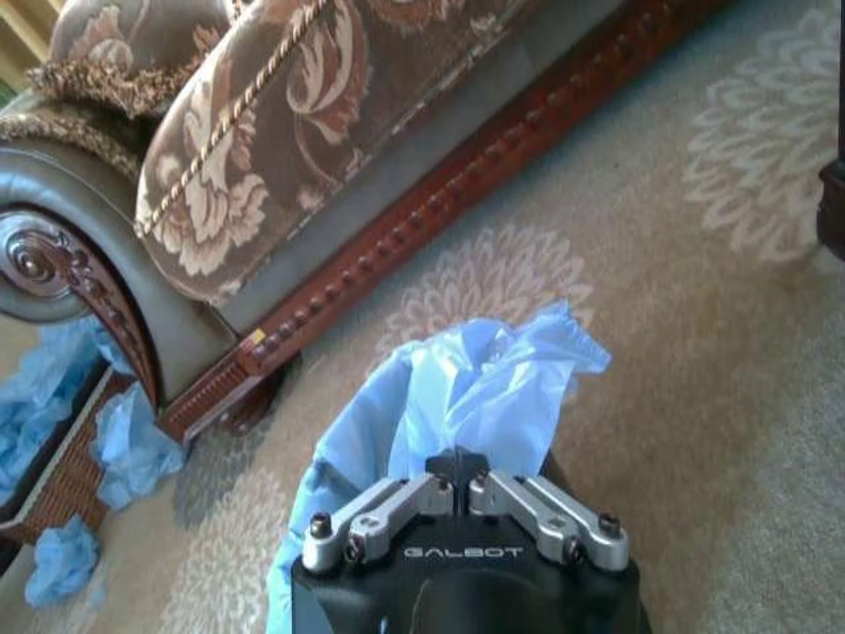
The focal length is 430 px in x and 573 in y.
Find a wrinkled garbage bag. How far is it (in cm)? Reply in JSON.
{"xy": [136, 455], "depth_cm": 104.1}
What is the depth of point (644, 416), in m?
0.502
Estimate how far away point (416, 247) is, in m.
0.809
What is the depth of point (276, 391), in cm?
103.5
